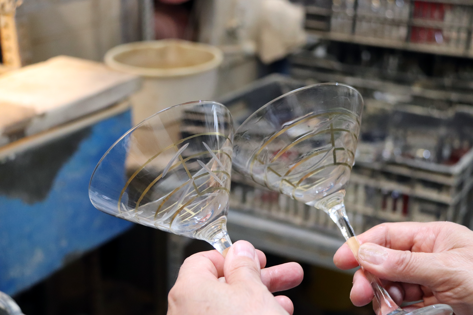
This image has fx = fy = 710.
- The cream plastic bucket — depth? Measure in meters. Roughly is fine. Format: JSON
- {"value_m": 1.7}
